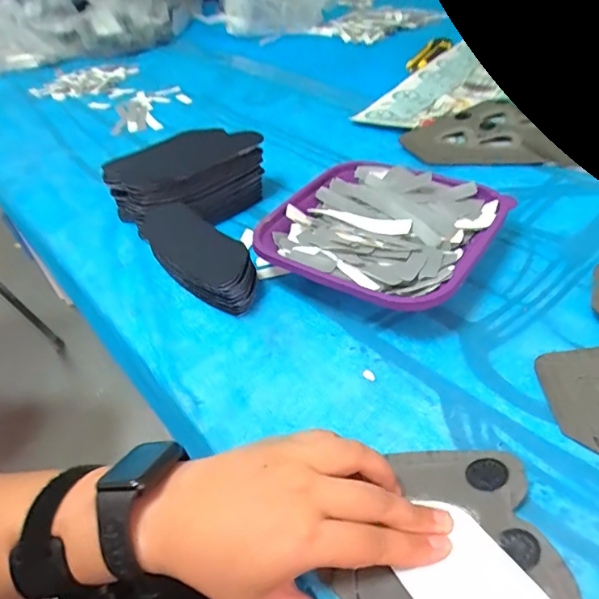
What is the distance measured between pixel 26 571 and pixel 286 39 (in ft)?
3.839

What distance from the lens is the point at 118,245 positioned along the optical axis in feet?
1.595

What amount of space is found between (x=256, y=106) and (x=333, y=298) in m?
0.529

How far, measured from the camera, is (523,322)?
0.356 meters

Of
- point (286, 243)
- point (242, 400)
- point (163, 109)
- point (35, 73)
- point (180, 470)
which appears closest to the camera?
point (180, 470)

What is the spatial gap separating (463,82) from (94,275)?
665 mm

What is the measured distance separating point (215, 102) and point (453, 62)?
0.447 metres

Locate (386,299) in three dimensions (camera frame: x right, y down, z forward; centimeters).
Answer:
(6.4, 0.0, 33.5)

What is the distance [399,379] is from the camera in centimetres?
32.8

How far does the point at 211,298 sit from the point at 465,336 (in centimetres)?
21.0

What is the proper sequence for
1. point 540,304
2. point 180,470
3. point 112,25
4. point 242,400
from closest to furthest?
1. point 180,470
2. point 242,400
3. point 540,304
4. point 112,25

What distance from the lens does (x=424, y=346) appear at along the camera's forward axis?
348mm

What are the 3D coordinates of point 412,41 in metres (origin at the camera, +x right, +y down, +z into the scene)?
(0.261, -0.597, 1.051)

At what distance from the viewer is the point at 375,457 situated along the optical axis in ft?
0.808

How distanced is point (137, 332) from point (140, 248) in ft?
0.411

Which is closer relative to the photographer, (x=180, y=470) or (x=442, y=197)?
(x=180, y=470)

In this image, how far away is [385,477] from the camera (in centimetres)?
24.7

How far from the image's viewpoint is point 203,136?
552 millimetres

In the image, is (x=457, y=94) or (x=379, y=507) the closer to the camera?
(x=379, y=507)

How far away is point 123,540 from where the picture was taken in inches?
8.80

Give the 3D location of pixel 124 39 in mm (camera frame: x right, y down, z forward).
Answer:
(-446, -662, 1158)

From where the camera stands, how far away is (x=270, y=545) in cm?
20.9

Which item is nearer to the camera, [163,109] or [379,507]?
[379,507]
